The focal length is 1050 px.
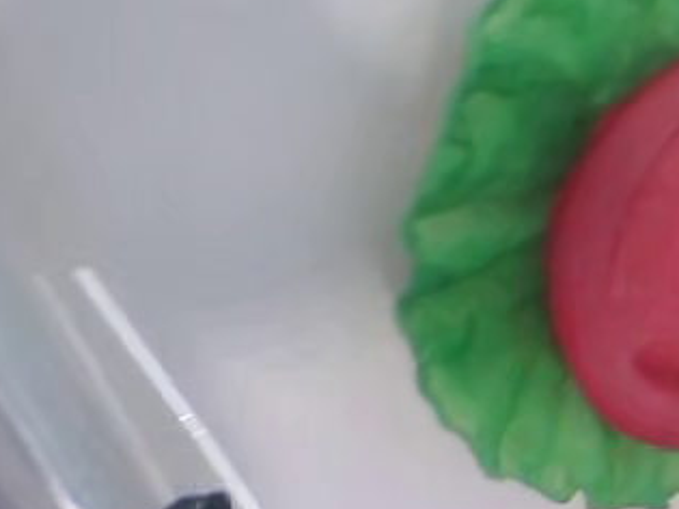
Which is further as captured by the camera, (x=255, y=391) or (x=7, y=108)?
(x=255, y=391)

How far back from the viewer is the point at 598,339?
187mm

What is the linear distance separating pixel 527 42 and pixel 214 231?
65 mm

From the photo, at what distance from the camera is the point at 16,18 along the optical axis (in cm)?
17.5

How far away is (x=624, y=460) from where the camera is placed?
21.0 centimetres

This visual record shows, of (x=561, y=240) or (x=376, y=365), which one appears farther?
(x=376, y=365)

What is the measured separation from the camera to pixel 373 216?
202mm

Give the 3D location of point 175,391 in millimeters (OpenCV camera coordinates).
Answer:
(-30, 26, 202)

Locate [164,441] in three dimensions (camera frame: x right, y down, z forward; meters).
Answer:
(-0.033, 0.035, 0.204)

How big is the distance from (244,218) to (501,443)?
0.064 metres

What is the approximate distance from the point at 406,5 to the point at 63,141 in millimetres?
63

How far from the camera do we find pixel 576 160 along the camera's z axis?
0.620 feet

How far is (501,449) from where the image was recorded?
20.0 centimetres

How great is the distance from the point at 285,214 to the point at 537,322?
0.051 metres

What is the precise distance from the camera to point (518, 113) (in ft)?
0.596

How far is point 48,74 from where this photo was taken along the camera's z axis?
0.179 m

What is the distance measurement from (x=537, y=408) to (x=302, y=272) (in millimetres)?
53

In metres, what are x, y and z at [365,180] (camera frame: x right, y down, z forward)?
(0.005, -0.014, 0.199)

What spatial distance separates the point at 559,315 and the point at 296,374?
53mm

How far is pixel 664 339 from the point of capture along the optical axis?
0.624 ft
